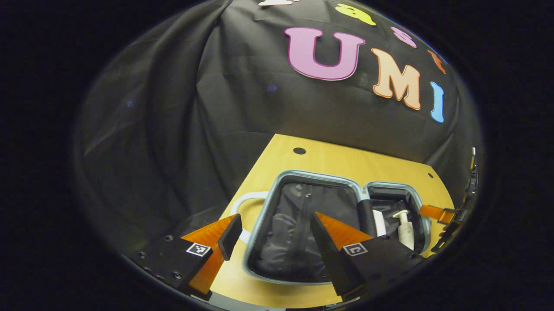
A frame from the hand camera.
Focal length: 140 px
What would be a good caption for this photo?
A fisheye view of orange gripper fingers above a light wooden table with a dark-lined, pale-blue-rimmed container on it.
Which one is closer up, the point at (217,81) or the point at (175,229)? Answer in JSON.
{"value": "point at (217,81)"}
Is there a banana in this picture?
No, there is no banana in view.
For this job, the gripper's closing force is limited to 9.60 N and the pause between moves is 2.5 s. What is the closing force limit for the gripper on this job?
The gripper's closing force is limited to 9.60 N.
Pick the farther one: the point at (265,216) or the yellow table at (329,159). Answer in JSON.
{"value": "yellow table"}
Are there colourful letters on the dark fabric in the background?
Yes, there are colourful letters on the dark fabric.
